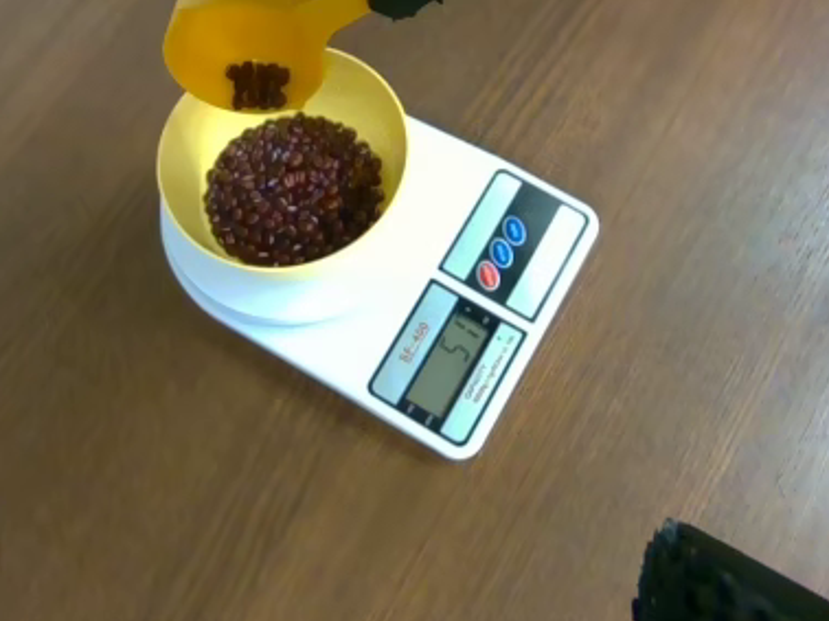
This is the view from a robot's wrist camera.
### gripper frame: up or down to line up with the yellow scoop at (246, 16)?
It's up in the gripper's frame.

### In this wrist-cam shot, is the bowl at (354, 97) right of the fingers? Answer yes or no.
Yes

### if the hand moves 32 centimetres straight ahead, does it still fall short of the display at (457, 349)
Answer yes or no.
No

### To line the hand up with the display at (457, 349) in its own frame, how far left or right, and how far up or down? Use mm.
Move the gripper 67 millimetres right and 108 millimetres down.

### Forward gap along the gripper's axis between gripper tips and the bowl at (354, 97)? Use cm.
About 29.4 centimetres.

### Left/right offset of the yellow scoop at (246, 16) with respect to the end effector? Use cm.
It comes to 2.9 centimetres left.

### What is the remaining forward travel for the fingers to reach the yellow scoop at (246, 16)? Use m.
Close to 0.217 metres.

